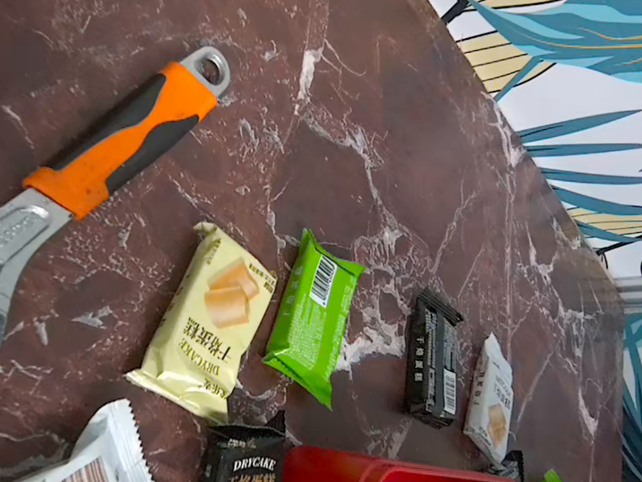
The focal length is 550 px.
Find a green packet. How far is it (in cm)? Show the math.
Position in the image: (318, 289)
Opposite edges: (297, 382), (329, 253)
Apparent size = √((329 − 297)² + (382 − 253)²) = 133 px
Actual size ≈ 6.9 cm
Depth = focal length × actual size / apparent size = 550 × 6.9 / 133 = 28.5 cm
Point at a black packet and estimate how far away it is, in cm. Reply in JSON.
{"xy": [243, 458], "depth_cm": 24.6}
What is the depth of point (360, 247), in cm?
35.5
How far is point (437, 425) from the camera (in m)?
0.389
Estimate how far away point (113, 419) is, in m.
0.215
